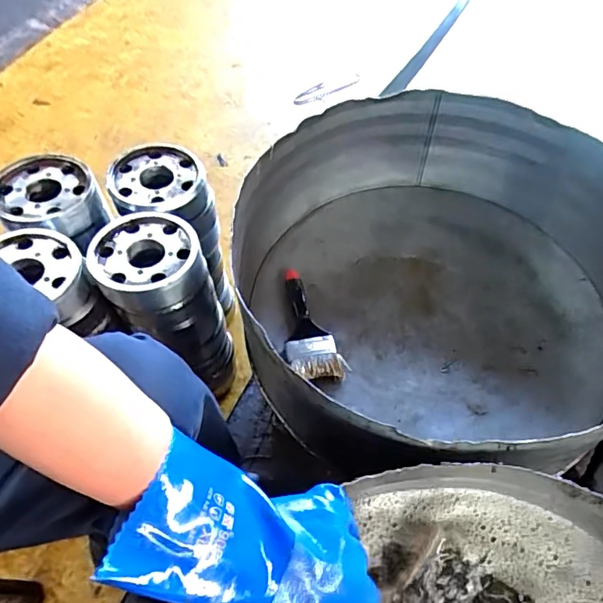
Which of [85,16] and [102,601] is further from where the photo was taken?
[85,16]

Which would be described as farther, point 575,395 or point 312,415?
point 575,395

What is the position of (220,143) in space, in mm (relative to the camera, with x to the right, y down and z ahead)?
(-192, -382, 1261)

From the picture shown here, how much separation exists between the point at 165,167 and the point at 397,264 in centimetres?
37.7

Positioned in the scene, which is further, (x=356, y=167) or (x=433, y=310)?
(x=356, y=167)

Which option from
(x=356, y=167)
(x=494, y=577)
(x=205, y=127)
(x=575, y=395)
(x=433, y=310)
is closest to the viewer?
(x=494, y=577)

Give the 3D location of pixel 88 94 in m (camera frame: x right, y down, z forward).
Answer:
(-0.514, -0.500, 1.303)

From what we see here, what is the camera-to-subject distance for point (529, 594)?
1.420 ft

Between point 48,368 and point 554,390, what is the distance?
2.092 ft

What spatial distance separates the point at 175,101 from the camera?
4.290 feet

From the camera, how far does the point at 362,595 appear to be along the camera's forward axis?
36.6 cm

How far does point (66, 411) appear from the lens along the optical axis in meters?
0.287

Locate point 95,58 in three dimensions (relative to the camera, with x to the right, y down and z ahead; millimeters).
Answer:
(-520, -614, 1369)

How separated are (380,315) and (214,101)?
83.2 cm

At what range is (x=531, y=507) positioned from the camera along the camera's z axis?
476 mm

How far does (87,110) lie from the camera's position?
1.254m

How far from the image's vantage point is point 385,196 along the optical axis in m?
0.891

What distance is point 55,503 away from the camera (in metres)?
0.384

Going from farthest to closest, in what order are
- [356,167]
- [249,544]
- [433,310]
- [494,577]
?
[356,167] → [433,310] → [494,577] → [249,544]

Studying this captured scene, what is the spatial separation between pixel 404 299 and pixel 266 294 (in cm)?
21.6

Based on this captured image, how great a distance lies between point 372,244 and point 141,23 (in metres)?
1.078

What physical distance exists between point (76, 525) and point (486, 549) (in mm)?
383

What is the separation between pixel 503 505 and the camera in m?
0.479
